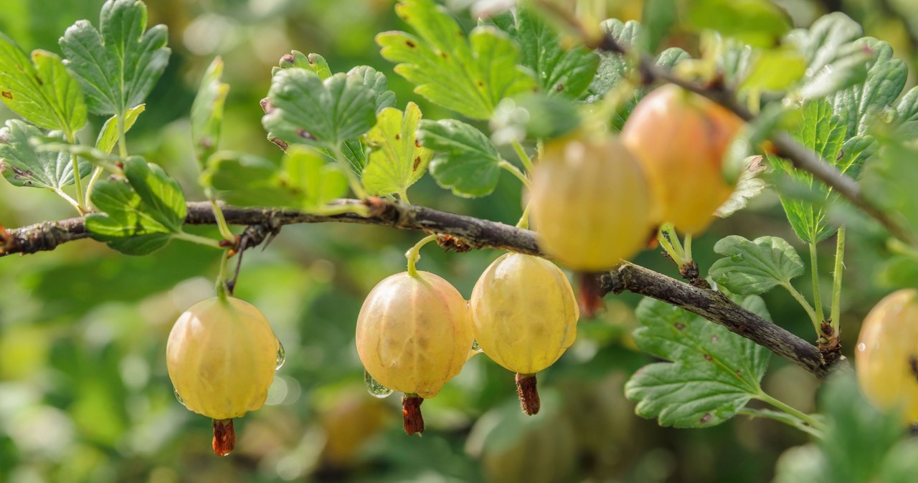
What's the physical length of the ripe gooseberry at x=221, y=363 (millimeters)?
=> 25 mm
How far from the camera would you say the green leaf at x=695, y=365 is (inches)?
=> 10 in
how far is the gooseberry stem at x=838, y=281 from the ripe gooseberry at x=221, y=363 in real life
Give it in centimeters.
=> 10 cm
